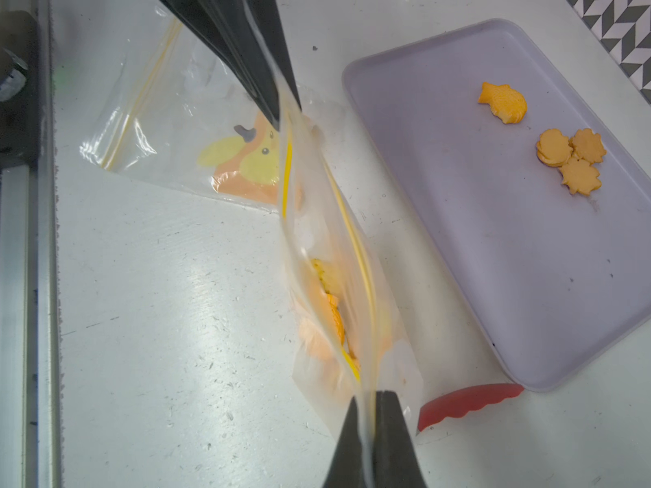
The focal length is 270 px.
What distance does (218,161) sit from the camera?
30.5 centimetres

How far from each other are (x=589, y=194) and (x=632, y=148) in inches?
4.38

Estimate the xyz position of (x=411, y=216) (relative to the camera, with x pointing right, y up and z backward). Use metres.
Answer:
(0.092, 0.026, -0.281)

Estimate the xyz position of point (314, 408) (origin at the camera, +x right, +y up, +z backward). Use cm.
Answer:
(-0.8, -12.4, -21.9)

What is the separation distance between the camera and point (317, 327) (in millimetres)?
233

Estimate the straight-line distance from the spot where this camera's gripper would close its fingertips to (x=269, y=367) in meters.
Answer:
0.158

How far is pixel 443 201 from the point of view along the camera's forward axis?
0.287 m

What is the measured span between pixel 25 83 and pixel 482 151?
0.502 meters

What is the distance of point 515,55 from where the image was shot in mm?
372

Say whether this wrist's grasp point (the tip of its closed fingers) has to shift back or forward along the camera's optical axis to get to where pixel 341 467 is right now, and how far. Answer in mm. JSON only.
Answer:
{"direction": "back", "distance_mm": 32}

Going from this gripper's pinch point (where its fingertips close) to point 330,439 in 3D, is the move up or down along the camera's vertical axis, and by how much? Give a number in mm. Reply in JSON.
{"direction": "down", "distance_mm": 90}

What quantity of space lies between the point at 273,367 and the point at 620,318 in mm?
333

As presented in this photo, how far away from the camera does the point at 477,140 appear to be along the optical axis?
1.040 ft

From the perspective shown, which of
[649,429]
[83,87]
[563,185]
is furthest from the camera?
[83,87]

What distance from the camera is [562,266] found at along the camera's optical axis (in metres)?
0.259

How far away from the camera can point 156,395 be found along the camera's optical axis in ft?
0.744

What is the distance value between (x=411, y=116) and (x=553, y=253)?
0.699 ft

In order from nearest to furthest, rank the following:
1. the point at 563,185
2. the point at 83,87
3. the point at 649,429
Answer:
the point at 649,429 < the point at 563,185 < the point at 83,87

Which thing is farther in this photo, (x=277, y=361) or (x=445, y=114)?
(x=445, y=114)

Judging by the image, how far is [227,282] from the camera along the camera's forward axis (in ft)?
0.849

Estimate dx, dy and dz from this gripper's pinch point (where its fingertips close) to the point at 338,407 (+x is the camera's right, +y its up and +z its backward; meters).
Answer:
(-0.002, -0.070, -0.125)

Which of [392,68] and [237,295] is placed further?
[392,68]

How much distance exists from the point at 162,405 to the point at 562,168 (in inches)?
17.75

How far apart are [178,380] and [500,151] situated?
0.396m

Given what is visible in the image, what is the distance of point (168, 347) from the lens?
23.9cm

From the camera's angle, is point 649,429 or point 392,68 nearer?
point 649,429

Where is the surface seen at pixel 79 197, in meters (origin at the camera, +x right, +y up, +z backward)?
(-0.236, 0.041, -0.291)
